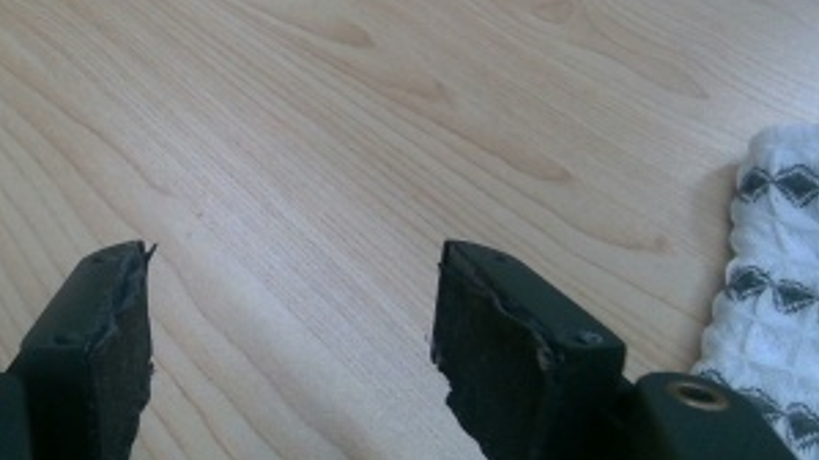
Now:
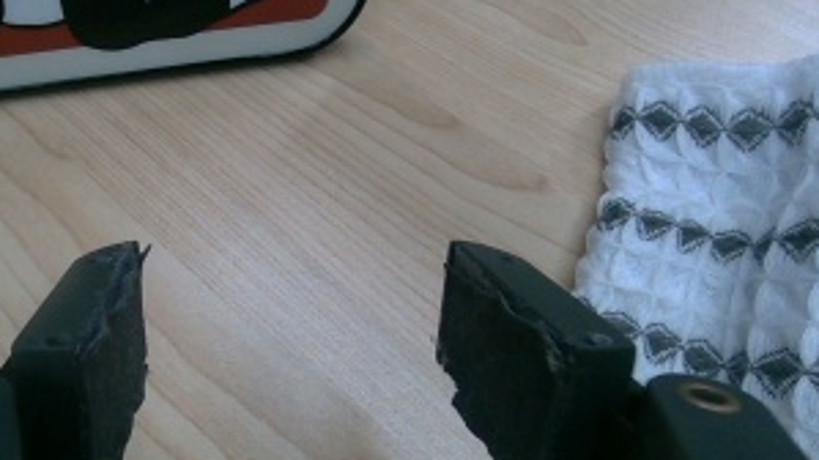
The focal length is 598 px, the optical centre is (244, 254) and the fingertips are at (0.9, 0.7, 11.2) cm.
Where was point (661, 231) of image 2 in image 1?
[801, 304]
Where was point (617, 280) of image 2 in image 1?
[753, 355]
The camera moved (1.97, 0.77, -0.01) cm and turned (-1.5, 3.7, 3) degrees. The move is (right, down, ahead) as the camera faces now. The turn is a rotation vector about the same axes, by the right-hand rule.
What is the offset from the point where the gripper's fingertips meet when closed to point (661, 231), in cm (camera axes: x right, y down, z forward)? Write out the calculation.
In image 1: (801, 304)
Lens distortion: small
With the camera's turn undone = (801, 304) rotated by (1.5, -3.7, -3) degrees = (734, 259)
Disparity in x = 734 − 661 = 73 px
Pixels from centre = 734 − 244 = 490 px
Depth = (focal length × move right − pixels from centre × move ahead) / disparity = (598 × 1.97 − 490 × (-0.01)) / 73 = (1178.06 − (-4.9)) / 73 = 1182.96 / 73 = 16.2 cm
Right of the camera = (x − centre x) × depth / focal length = (661 − 244) × 16.2 / 598 = 11.3 cm
Down from the camera = (y − centre y) × depth / focal length = (231 − 254) × 16.2 / 598 = -0.6 cm
From the fingertips = (right, down, depth) − fingertips = (11.3, -0.6, 16.2) − (0.9, 0.7, 11.2) = (10.4, -1.3, 5.0) cm
Would closing now pinch that exact spot? no
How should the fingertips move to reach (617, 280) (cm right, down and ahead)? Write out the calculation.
In image 1: (753, 355)
Lens distortion: small
With the camera's turn undone = (753, 355) rotated by (1.5, -3.7, -3) degrees = (692, 310)
Disparity in x = 692 − 617 = 75 px
Pixels from centre = 692 − 244 = 448 px
Depth = (focal length × move right − pixels from centre × move ahead) / disparity = (598 × 1.97 − 448 × (-0.01)) / 75 = (1178.06 − (-4.48)) / 75 = 1182.54 / 75 = 15.8 cm
Right of the camera = (x − centre x) × depth / focal length = (617 − 244) × 15.8 / 598 = 9.9 cm
Down from the camera = (y − centre y) × depth / focal length = (280 − 254) × 15.8 / 598 = 0.7 cm
From the fingertips = (right, down, depth) − fingertips = (9.9, 0.7, 15.8) − (0.9, 0.7, 11.2) = (9.0, 0.0, 4.6) cm
Would closing now pinch that exact spot? no
